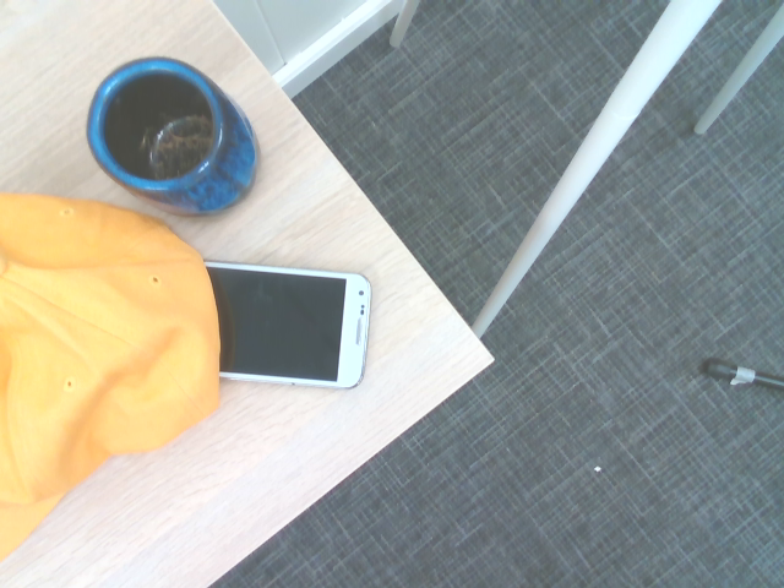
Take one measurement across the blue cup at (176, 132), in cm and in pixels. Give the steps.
True size ≈ 6.8 cm
Opposite edges: (136, 194), (211, 81)
Apparent size = √((211 - 136)² + (194 - 81)²) = 136 px
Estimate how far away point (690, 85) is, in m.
1.157
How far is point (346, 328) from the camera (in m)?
0.428
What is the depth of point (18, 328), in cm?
36.2
